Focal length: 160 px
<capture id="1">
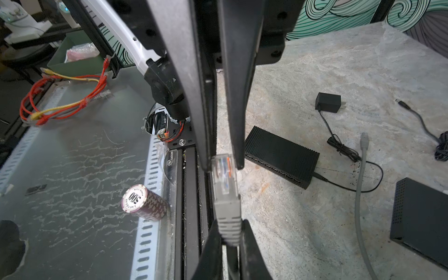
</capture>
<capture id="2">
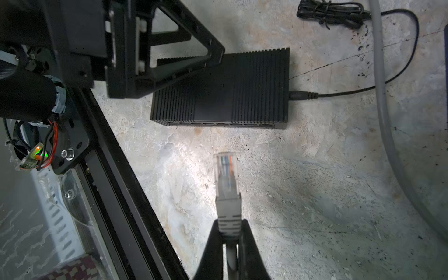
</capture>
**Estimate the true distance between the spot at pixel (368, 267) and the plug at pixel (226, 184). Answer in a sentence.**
The spot at pixel (368, 267) and the plug at pixel (226, 184) are 15.1 centimeters apart.

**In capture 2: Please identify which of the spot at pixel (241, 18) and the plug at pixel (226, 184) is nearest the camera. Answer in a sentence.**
Comparing the spot at pixel (241, 18) and the plug at pixel (226, 184), the smaller distance from the camera belongs to the plug at pixel (226, 184).

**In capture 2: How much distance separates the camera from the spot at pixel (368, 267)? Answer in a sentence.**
Looking through the camera, the spot at pixel (368, 267) is about 13.2 centimeters away.

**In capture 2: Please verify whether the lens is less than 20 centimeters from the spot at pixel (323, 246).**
yes

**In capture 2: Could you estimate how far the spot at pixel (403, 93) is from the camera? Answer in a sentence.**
Relative to the camera, the spot at pixel (403, 93) sits at a depth of 14.1 centimeters.

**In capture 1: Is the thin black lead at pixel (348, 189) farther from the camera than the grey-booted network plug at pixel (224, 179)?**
yes

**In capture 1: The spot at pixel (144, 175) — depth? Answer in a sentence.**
The distance from the camera to the spot at pixel (144, 175) is 33.7 centimeters.

